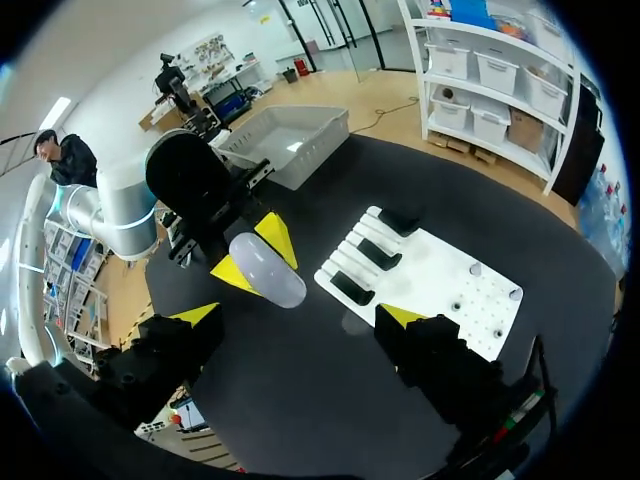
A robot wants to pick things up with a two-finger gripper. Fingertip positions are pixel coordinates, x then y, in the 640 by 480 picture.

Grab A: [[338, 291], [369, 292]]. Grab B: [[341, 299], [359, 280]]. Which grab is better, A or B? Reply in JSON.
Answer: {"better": "B", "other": "too_narrow"}

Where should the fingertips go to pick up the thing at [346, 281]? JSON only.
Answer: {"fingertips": [[343, 304], [363, 279]]}

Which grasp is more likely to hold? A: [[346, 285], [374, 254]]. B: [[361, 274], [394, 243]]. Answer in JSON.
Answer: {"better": "B", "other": "finger_hits_object"}

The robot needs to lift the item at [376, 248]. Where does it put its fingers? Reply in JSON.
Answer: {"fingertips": [[367, 275], [391, 243]]}

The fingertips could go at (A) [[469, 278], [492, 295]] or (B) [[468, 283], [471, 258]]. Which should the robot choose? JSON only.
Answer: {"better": "B", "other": "slips"}

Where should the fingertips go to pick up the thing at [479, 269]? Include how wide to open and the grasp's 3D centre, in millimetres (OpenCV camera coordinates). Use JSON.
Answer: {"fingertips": [[462, 263], [486, 281]], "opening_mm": 45, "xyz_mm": [226, 52, 216]}

